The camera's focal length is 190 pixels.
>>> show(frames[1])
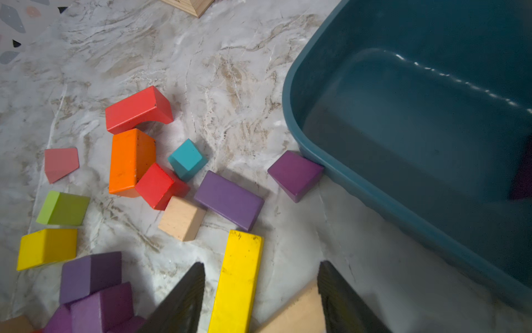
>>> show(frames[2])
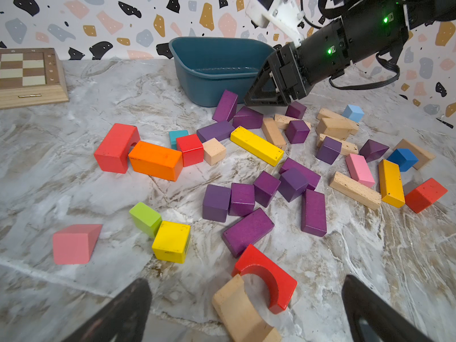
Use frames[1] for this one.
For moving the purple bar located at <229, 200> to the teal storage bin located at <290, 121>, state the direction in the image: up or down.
up
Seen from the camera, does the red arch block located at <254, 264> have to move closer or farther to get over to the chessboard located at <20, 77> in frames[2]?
farther
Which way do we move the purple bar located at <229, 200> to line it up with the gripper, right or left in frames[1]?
right
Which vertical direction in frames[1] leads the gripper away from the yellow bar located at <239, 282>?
up
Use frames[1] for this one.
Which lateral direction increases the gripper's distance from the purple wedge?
left
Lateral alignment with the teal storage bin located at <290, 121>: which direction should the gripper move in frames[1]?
right
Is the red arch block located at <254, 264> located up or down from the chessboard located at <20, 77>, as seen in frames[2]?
down
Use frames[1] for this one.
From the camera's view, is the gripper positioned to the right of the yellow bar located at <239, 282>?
yes
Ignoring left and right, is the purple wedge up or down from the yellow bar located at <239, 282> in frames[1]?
up
